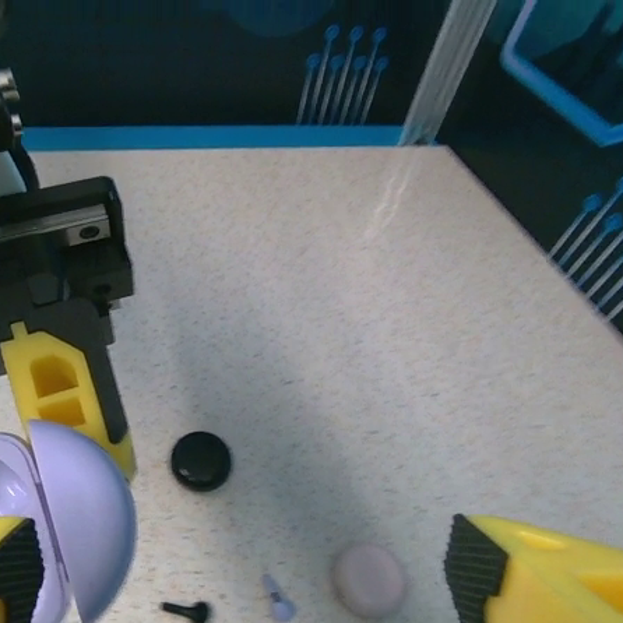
1. Assuming the camera doesn't move, which way should the shut round black case @ x=203, y=461 be pushed sideways so it sits in the horizontal centre of the image?
1. right
2. left
1.
2. To reach the shut round black case @ x=203, y=461, does the shut pale pink case @ x=369, y=580 need to go left or right, judging by the image?
1. left
2. right
1.
3. The shut round black case @ x=203, y=461 doesn't move. Which direction in the frame, up or down, does the shut pale pink case @ x=369, y=580 have to travel to reach it?
1. up
2. down
1.
4. Determine whether a 0.08 meters forward translation of the gripper moves the fingertips beyond the point level with the shut pale pink case @ x=369, y=580.
1. Yes
2. No
2.
